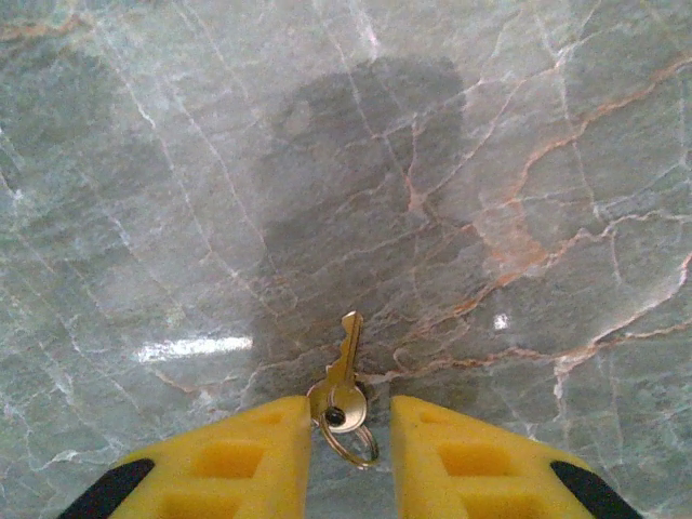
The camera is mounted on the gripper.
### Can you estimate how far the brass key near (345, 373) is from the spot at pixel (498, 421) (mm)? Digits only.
37

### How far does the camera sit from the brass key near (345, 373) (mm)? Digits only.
94

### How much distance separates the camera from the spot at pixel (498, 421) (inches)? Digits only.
3.8

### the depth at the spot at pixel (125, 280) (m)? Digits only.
0.092

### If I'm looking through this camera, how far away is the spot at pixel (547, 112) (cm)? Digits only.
7.7

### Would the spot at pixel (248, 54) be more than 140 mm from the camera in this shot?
No

